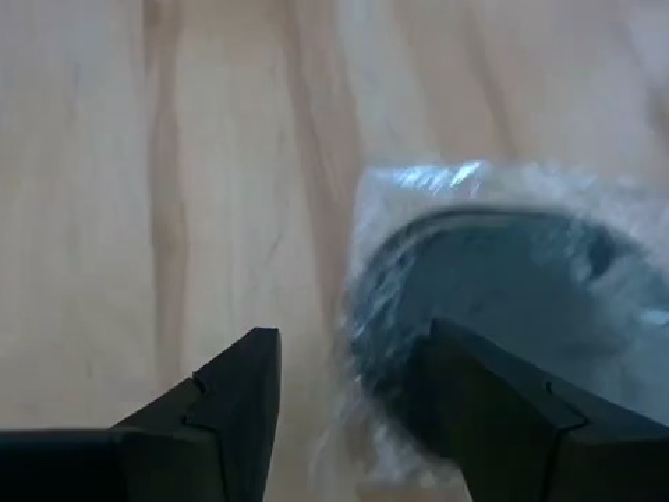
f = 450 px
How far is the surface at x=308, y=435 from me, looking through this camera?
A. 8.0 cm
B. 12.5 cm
B
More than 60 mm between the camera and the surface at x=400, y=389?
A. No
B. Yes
B
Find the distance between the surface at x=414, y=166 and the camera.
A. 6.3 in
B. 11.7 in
A
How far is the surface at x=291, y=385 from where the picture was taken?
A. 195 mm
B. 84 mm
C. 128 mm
C
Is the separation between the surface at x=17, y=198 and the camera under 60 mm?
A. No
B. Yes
A
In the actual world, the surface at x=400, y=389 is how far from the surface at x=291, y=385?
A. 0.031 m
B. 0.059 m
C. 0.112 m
A
